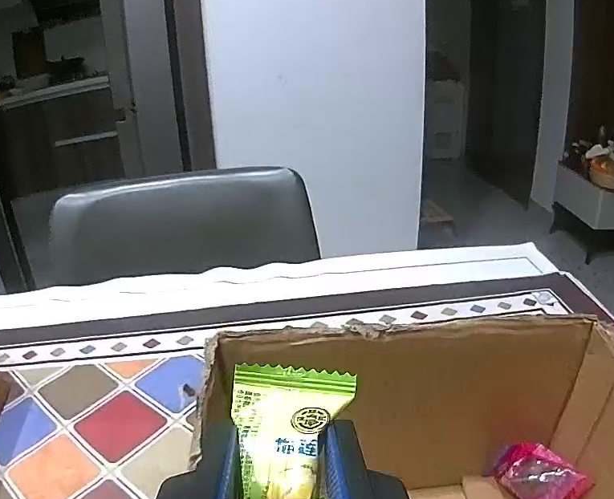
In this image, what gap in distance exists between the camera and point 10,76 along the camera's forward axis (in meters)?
3.048

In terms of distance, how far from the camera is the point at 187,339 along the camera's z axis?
1.644 feet

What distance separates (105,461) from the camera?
13.76 inches

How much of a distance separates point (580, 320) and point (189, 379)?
1.118ft

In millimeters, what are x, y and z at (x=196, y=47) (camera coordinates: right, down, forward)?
(-278, -531, 1188)

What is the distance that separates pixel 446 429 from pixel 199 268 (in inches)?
17.14

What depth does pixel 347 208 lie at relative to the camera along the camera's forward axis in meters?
1.451

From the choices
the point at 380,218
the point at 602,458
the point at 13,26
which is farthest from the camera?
the point at 13,26

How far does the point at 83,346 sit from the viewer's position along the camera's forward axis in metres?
0.493

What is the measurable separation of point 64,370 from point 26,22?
3514 mm

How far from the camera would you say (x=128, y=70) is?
139.2 centimetres

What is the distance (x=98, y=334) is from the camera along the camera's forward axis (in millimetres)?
512

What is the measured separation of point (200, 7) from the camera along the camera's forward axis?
1142 millimetres

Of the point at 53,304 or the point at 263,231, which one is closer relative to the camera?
the point at 53,304

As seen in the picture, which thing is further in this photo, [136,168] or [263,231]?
[136,168]

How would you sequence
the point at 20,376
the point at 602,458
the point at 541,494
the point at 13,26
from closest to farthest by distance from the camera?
the point at 602,458 → the point at 541,494 → the point at 20,376 → the point at 13,26

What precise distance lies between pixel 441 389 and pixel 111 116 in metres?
3.233

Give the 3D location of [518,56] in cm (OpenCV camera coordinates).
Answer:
(127.5, -119.6, 264.5)

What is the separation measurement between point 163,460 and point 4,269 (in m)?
1.427

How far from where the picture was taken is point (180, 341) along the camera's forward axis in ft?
1.635

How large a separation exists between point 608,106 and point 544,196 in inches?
25.45

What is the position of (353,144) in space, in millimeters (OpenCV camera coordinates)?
(132, -299, 1370)

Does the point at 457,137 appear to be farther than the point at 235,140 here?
Yes
